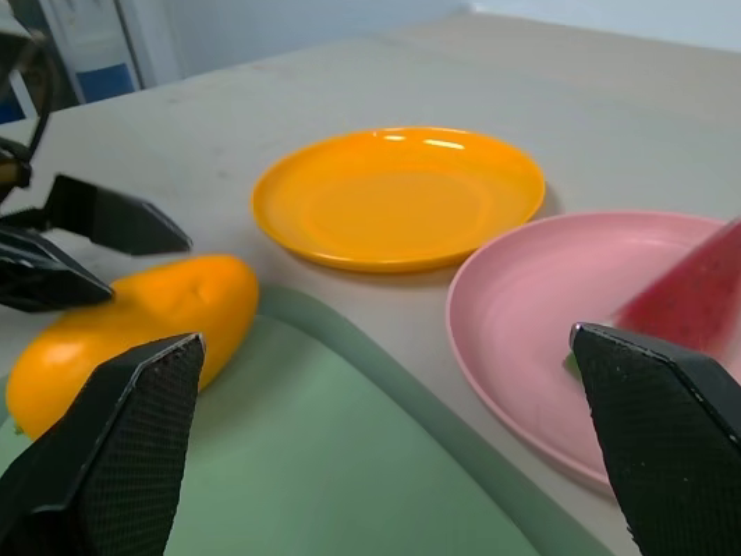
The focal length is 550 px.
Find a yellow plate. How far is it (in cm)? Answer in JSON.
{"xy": [385, 199], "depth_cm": 39.0}
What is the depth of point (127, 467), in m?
0.068
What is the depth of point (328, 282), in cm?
31.9
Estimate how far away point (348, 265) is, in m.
0.311
